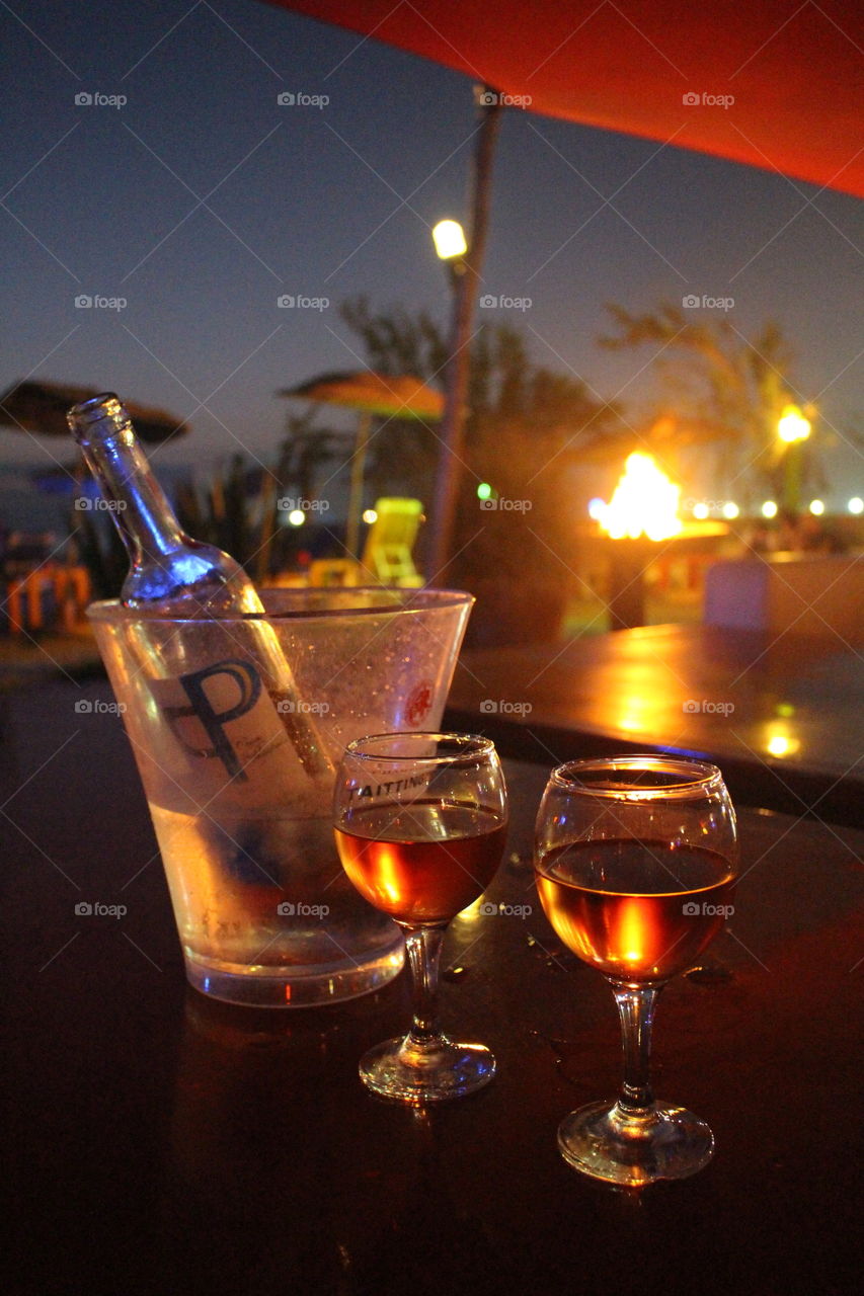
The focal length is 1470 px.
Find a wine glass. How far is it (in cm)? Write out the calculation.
Position in the image: (636, 930)
Endpoints: (636, 755), (636, 1184)
Apparent size = 1184 - 755 = 429 px
Physical size ≈ 14.5 cm
Depth = focal length * physical size / apparent size = 1470 * 14.5 / 429 = 49.7 cm
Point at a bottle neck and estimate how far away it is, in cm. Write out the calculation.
Position in the image: (128, 484)
Endpoints: (92, 410), (164, 556)
Apparent size = sqrt((164 - 92)^2 + (556 - 410)^2) = 163 px
Physical size ≈ 7.6 cm
Depth = focal length * physical size / apparent size = 1470 * 7.6 / 163 = 68.5 cm
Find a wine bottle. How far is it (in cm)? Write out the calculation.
Position in the image: (187, 574)
Endpoints: (78, 407), (323, 777)
Apparent size = sqrt((323 - 78)^2 + (777 - 407)^2) = 444 px
Physical size ≈ 20.9 cm
Depth = focal length * physical size / apparent size = 1470 * 20.9 / 444 = 69.2 cm
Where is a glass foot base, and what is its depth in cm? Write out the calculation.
Position in the image: (634, 1143)
Endpoints: (558, 1141), (712, 1146)
Apparent size = sqrt((712 - 558)^2 + (1146 - 1141)^2) = 154 px
Physical size ≈ 5.0 cm
Depth = focal length * physical size / apparent size = 1470 * 5.0 / 154 = 47.7 cm
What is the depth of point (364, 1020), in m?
0.568
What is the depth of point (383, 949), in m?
0.600
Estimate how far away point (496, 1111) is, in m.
0.503
